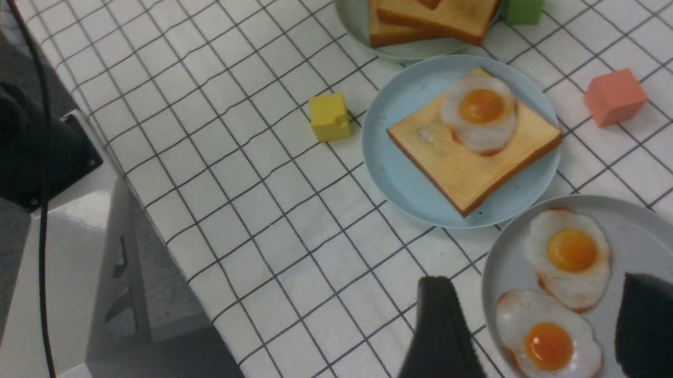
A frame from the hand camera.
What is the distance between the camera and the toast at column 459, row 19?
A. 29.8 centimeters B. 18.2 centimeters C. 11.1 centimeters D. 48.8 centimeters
D. 48.8 centimeters

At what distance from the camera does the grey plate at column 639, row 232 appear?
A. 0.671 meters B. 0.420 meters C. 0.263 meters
B. 0.420 meters

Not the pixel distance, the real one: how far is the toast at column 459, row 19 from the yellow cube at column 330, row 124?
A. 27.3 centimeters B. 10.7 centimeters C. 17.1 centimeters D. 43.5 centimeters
C. 17.1 centimeters

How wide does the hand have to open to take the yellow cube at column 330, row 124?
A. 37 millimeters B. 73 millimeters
A. 37 millimeters

